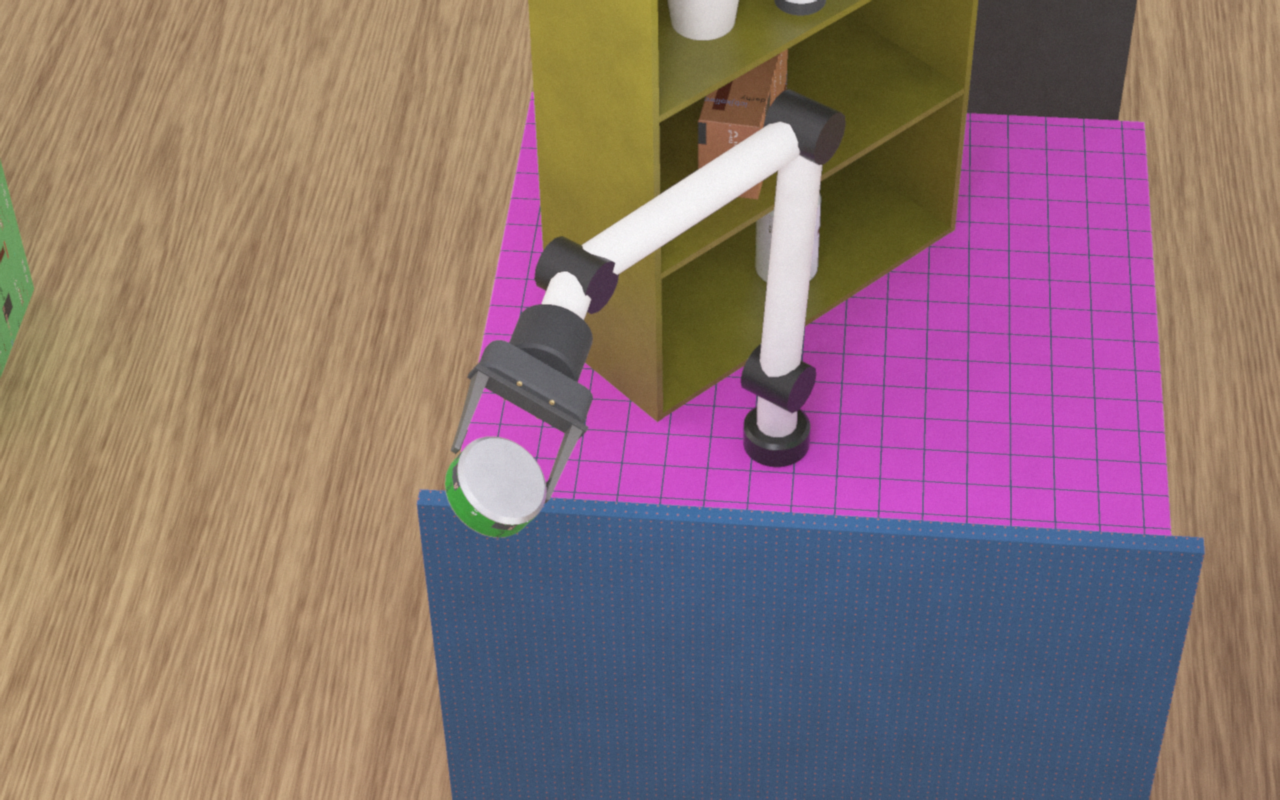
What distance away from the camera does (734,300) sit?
2.832 m

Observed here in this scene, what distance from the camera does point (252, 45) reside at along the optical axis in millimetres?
4574

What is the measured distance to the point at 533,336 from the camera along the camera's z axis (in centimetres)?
225.6

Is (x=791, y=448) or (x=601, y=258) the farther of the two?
(x=791, y=448)

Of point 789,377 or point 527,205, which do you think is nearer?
point 789,377

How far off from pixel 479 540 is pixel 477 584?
0.070 m

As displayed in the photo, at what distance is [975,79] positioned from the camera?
3417 millimetres

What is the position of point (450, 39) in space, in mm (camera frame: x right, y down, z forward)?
(-344, -655, 4577)

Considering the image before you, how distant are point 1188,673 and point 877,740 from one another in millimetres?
1007

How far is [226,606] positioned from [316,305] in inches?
24.91

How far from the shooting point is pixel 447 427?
3.907 meters

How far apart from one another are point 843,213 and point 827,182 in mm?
57

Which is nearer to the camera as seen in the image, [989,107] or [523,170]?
[523,170]

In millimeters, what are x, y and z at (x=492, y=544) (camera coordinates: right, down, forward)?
(-147, 144, 2518)

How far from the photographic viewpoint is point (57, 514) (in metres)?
3.795

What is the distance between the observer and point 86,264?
13.703 feet

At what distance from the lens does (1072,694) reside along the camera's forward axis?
2603 mm

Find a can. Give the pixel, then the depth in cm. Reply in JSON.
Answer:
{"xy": [495, 487], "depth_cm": 216.6}
